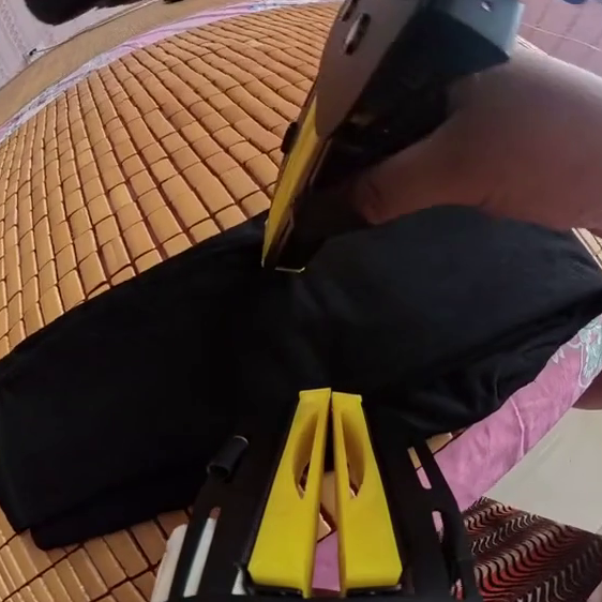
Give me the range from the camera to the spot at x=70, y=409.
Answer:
The camera depth at the spot at x=70, y=409 is 17.8 centimetres.
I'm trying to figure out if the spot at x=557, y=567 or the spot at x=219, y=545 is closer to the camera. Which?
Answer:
Comparing the spot at x=557, y=567 and the spot at x=219, y=545, the smaller distance from the camera belongs to the spot at x=219, y=545.
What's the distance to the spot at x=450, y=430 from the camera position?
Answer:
Along the camera's viewing axis, the spot at x=450, y=430 is 17.4 centimetres out.
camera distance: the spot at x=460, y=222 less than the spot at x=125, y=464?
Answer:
no
